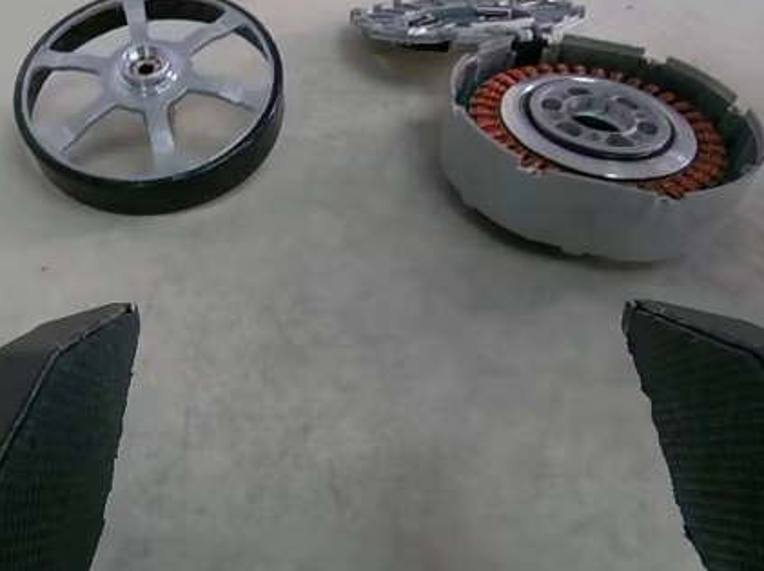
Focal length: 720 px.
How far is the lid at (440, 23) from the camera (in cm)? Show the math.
True size: about 8.0 cm
Edges: (361, 31), (585, 9)
Size in the image = sqrt((585 - 361)^2 + (31 - 9)^2) = 225 px
Distance from the camera = focal length * true size / size in the image = 720 * 8.0 / 225 = 25.6 cm
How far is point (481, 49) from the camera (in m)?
0.219
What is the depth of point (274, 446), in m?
0.145
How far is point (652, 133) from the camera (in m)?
0.194
